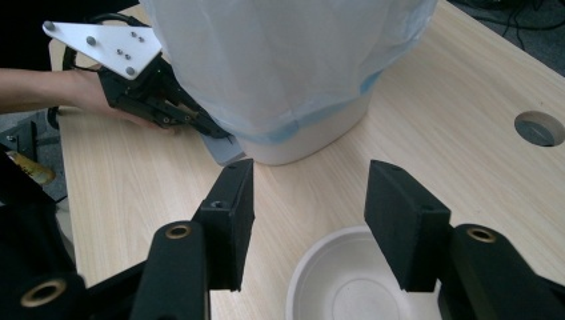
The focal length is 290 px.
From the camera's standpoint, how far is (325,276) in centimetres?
25.8

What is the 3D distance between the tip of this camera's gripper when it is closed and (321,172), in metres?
0.21

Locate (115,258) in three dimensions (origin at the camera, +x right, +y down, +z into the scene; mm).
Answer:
(-175, 103, 301)

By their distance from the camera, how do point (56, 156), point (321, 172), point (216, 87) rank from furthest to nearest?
point (56, 156), point (321, 172), point (216, 87)

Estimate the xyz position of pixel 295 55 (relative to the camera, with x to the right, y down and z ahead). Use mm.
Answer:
(8, -67, 185)

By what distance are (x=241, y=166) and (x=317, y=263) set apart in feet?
0.57

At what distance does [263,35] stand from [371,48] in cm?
8.0

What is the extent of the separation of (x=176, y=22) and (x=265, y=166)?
0.644 feet

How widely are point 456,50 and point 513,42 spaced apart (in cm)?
123.4

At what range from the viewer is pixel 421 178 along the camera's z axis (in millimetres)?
309

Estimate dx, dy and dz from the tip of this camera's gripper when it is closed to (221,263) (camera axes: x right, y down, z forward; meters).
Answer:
(-0.024, 0.020, -0.037)

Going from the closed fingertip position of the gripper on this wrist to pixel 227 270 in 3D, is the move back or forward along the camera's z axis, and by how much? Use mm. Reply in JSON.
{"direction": "back", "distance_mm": 37}

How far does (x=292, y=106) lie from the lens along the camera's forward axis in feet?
0.75

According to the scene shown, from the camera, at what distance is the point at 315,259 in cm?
24.2

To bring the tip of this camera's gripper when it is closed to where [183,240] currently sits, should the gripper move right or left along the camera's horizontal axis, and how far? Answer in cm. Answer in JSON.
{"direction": "left", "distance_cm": 3.1}

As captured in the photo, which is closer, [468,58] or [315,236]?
[315,236]

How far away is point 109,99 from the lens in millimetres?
289

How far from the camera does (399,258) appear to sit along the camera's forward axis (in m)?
0.08

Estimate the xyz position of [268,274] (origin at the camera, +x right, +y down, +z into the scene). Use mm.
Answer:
(-13, 109, 277)

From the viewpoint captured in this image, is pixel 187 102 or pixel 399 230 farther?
pixel 187 102

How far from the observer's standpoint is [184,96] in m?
0.32

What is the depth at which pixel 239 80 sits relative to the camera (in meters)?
0.19

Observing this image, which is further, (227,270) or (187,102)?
(187,102)

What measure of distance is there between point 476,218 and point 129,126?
42.4 cm

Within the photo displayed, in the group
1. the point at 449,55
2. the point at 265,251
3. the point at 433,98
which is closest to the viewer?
the point at 265,251

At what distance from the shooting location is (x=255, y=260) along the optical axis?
0.933 ft

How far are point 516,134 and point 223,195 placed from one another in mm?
372
